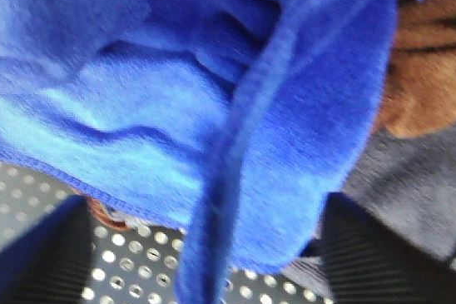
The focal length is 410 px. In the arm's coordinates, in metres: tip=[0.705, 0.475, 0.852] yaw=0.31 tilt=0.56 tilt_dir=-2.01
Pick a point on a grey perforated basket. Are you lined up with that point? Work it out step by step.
Grey perforated basket: pixel (132, 285)
Spot straight below the gripper: (240, 149)
Error right in the picture ≈ -0.041 m
Error up in the picture ≈ -0.099 m
Picture right, in the arm's axes = (cos(yaw), sin(yaw)) = (cos(0.31), sin(0.31)) = (0.952, 0.305)
Picture up, in the arm's axes = (-sin(yaw), cos(yaw)) = (-0.305, 0.952)
Move = error right × picture right + error up × picture up = -0.041 × (0.952, 0.305) + (-0.099) × (-0.305, 0.952) = (-0.009, -0.107) m
New position = tip + move = (0.705, 0.475) + (-0.009, -0.107) = (0.696, 0.368) m
Length of the move = √((-0.009)² + (-0.107)²) = 0.107 m
Lined up (within 0.02 m)? 0.107 ≥ 0.02, so no
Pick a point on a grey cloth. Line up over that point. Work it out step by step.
Grey cloth: pixel (406, 185)
Spot straight below the gripper: (240, 149)
Error right in the picture ≈ 0.058 m
Error up in the picture ≈ -0.015 m
Picture right, in the arm's axes = (cos(yaw), sin(yaw)) = (cos(0.31), sin(0.31)) = (0.952, 0.305)
Picture up, in the arm's axes = (-sin(yaw), cos(yaw)) = (-0.305, 0.952)
Move = error right × picture right + error up × picture up = 0.058 × (0.952, 0.305) + (-0.015) × (-0.305, 0.952) = (0.060, 0.003) m
New position = tip + move = (0.705, 0.475) + (0.060, 0.003) = (0.765, 0.478) m
Length of the move = √(0.060² + 0.003²) = 0.060 m
Lined up already (within 0.02 m)? 0.060 ≥ 0.02, so no
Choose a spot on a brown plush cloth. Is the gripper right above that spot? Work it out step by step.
Brown plush cloth: pixel (427, 76)
Spot straight below the gripper: (240, 149)
Error right in the picture ≈ 0.051 m
Error up in the picture ≈ 0.024 m
Picture right, in the arm's axes = (cos(yaw), sin(yaw)) = (cos(0.31), sin(0.31)) = (0.952, 0.305)
Picture up, in the arm's axes = (-sin(yaw), cos(yaw)) = (-0.305, 0.952)
Move = error right × picture right + error up × picture up = 0.051 × (0.952, 0.305) + 0.024 × (-0.305, 0.952) = (0.041, 0.038) m
New position = tip + move = (0.705, 0.475) + (0.041, 0.038) = (0.746, 0.513) m
Length of the move = √(0.041² + 0.038²) = 0.056 m
Lined up (within 0.02 m)? 0.056 ≥ 0.02, so no
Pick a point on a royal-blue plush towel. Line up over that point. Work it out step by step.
Royal-blue plush towel: pixel (190, 101)
Spot straight below the gripper: (240, 149)
Error right in the picture ≈ -0.027 m
Error up in the picture ≈ -0.003 m
Picture right, in the arm's axes = (cos(yaw), sin(yaw)) = (cos(0.31), sin(0.31)) = (0.952, 0.305)
Picture up, in the arm's axes = (-sin(yaw), cos(yaw)) = (-0.305, 0.952)
Move = error right × picture right + error up × picture up = -0.027 × (0.952, 0.305) + (-0.003) × (-0.305, 0.952) = (-0.025, -0.011) m
New position = tip + move = (0.705, 0.475) + (-0.025, -0.011) = (0.680, 0.464) m
Length of the move = √((-0.025)² + (-0.011)²) = 0.027 m
Lined up already (within 0.02 m)? 0.027 ≥ 0.02, so no
